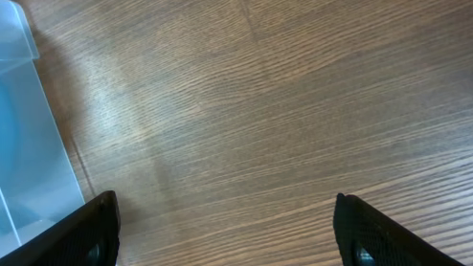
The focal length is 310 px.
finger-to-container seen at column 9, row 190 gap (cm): 24
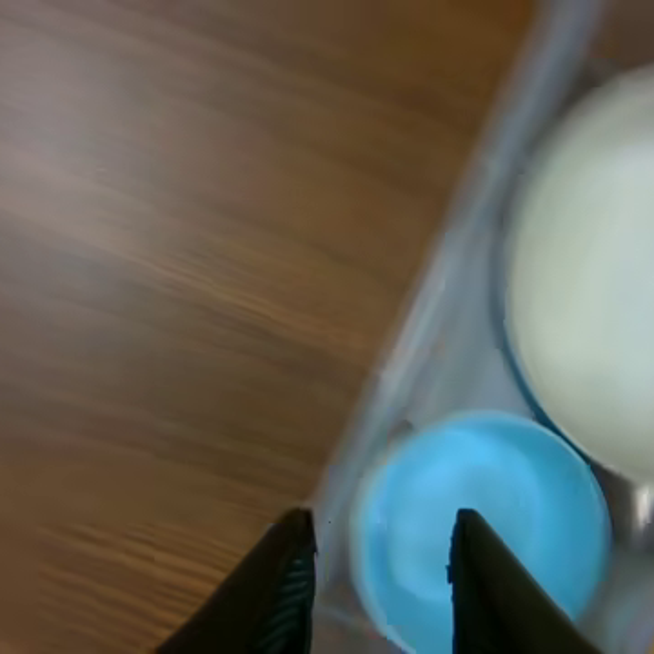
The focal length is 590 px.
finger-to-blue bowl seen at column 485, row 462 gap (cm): 23
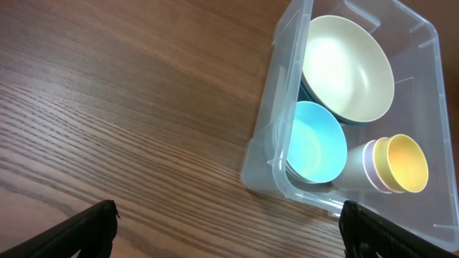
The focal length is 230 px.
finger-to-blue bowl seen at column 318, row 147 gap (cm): 31
